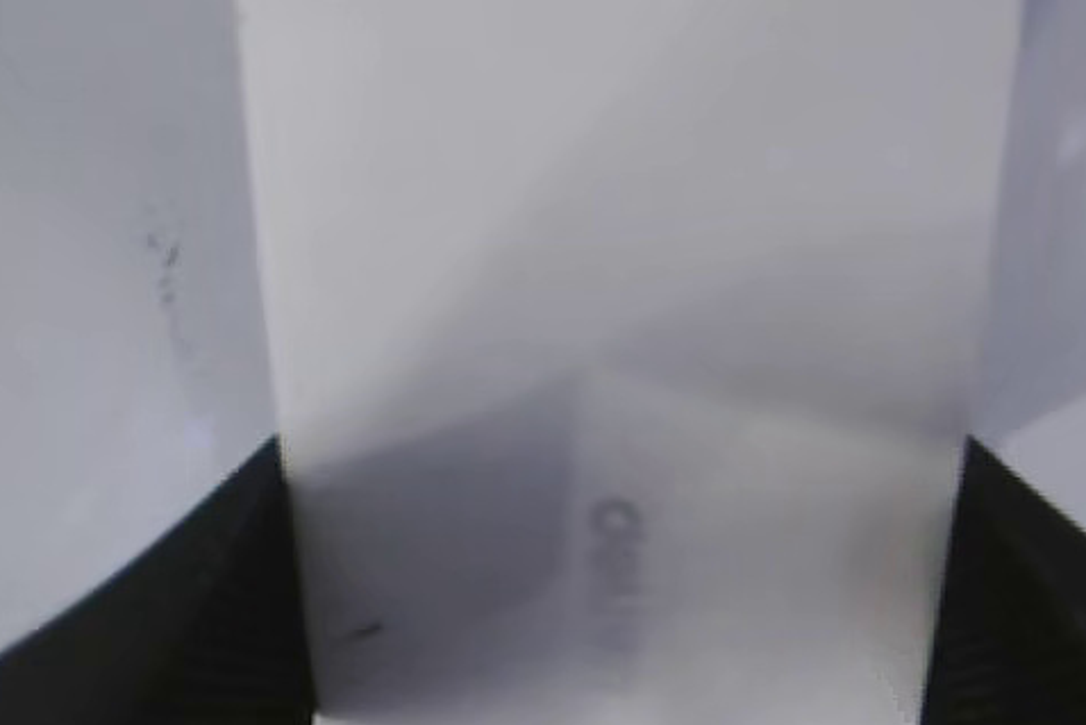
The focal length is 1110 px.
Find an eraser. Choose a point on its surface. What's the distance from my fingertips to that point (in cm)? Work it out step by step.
Where the fingertips would meet: at (615, 494), depth ≈ 12.1 cm
Eraser: at (621, 212), depth ≈ 9.2 cm
Ahead = object depth − fingertip depth = 9.2 − 12.1 = -2.9 cm
Right of the fingertips ≈ 0.1 cm
Down from the fingertips ≈ -2.9 cm
Distance = √(ahead² + right² + down²) = √((-2.9)² + 0.1² + (-2.9)²) = 4.1 cm
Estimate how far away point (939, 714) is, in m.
0.106
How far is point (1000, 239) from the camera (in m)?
0.136
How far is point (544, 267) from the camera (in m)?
0.093
